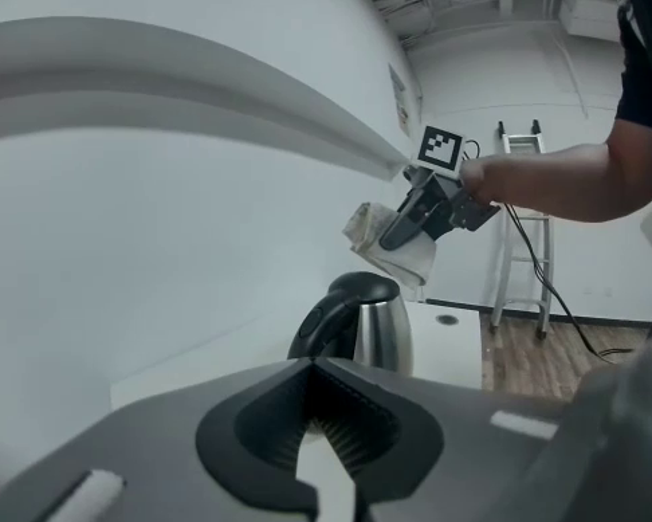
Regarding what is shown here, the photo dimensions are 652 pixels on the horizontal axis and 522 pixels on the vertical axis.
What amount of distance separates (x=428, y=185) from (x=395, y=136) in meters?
1.113

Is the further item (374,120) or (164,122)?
(374,120)

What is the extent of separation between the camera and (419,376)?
33.1 cm

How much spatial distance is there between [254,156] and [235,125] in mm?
107

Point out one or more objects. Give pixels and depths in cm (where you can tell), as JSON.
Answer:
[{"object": "kettle", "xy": [358, 321], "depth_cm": 22.0}, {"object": "stepladder", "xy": [542, 247]}, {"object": "cloth", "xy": [412, 256], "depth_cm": 29.8}]

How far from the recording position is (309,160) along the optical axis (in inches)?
29.40

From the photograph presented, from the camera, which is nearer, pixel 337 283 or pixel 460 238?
pixel 337 283

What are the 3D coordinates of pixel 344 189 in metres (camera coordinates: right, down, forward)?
(0.089, -0.347, 0.955)

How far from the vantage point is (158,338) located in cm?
37.1

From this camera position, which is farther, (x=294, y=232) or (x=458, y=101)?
(x=458, y=101)

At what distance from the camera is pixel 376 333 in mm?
221

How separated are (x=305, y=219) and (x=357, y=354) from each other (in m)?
0.607

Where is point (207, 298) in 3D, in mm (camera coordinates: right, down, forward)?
(-308, 98, 472)

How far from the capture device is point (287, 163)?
2.169ft

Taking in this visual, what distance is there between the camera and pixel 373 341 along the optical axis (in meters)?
0.221

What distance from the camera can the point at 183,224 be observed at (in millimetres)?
414

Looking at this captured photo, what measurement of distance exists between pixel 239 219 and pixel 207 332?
323mm

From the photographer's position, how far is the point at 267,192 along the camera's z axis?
0.608m
